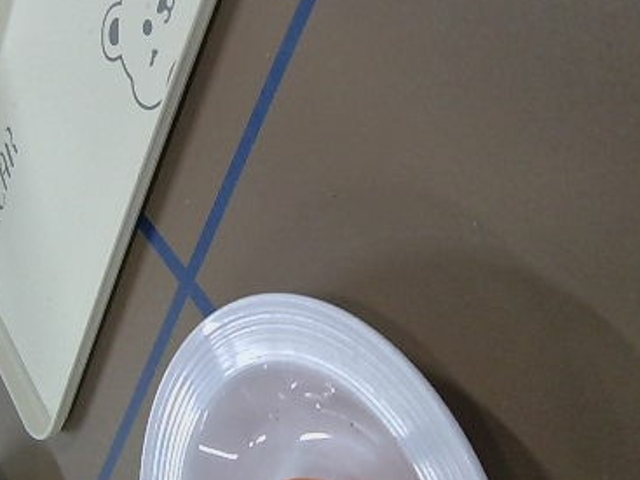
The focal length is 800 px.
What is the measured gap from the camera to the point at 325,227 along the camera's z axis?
1.158 ft

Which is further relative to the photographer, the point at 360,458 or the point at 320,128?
the point at 320,128

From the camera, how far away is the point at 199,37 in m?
0.412

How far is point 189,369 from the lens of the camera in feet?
1.206

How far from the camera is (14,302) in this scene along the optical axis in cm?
59.5

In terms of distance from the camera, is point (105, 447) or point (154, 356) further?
point (105, 447)

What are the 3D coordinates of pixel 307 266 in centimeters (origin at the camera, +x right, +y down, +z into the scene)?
(-0.6, 1.2, 36.1)

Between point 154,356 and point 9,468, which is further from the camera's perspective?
point 9,468

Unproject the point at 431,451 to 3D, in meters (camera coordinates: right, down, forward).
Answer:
(0.036, 0.069, 0.265)

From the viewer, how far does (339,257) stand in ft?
1.137

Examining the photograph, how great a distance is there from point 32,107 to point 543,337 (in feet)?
1.415

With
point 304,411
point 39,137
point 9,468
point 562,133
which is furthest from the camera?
point 9,468

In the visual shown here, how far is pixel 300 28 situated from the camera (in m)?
0.367

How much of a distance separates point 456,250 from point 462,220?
11mm

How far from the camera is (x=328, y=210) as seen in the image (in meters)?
0.352

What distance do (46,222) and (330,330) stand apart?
323mm

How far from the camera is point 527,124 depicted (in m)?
0.282

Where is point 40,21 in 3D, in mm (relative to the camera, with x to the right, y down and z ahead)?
(-199, -156, 565)

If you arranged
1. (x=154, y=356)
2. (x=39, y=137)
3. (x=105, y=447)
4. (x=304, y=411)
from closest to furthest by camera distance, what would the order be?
1. (x=304, y=411)
2. (x=154, y=356)
3. (x=105, y=447)
4. (x=39, y=137)

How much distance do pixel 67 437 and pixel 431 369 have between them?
1.055ft

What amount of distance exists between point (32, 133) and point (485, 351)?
1.331ft

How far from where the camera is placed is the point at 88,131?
510 millimetres

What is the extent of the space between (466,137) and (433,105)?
2.0cm
